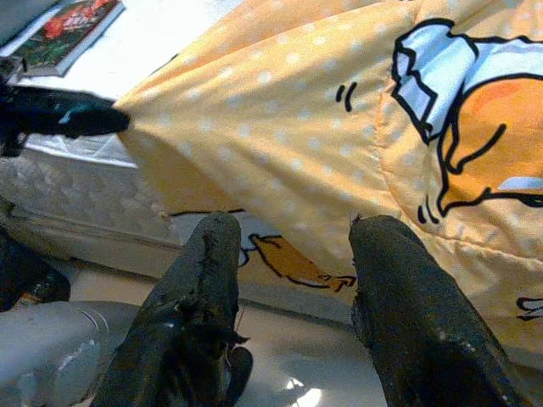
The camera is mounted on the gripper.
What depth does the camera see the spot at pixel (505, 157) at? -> 0.297 m
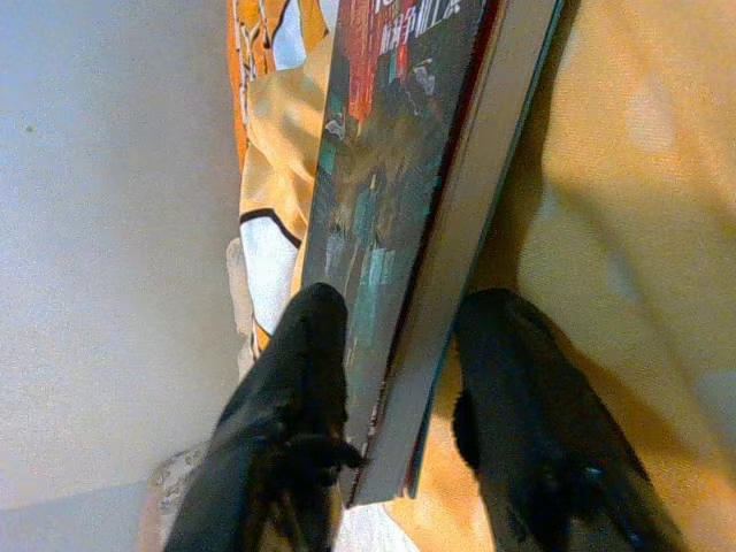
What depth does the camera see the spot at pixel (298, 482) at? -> 0.065 m
